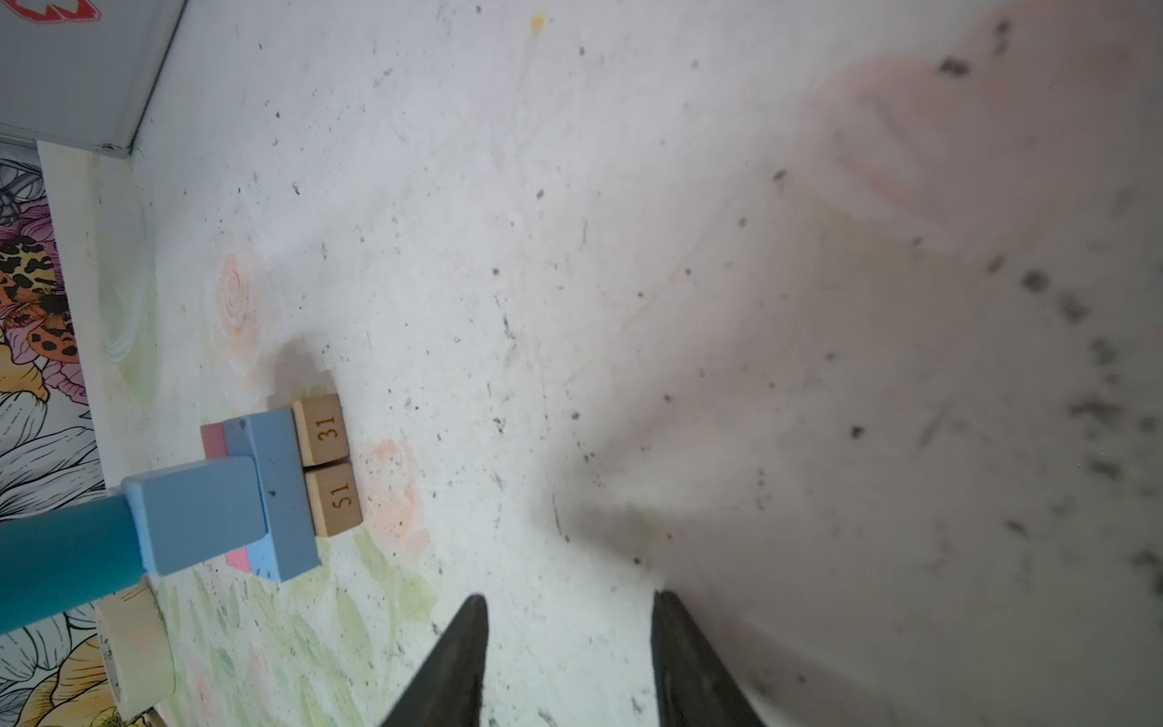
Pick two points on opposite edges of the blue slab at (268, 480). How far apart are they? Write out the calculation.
Real size: about 5.9 cm
Endpoints: (256, 414), (288, 579)
Apparent size = sqrt((288 - 256)^2 + (579 - 414)^2) = 168 px
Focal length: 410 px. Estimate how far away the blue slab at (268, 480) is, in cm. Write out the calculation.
Depth = focal length * real size / apparent size = 410 * 5.9 / 168 = 14.4 cm
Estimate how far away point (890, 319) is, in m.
0.067
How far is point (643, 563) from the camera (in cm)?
9.8
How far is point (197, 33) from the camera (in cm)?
20.3
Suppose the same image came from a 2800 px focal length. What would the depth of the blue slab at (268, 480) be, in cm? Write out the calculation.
Depth = focal length * real size / apparent size = 2800 * 5.9 / 168 = 98.3 cm
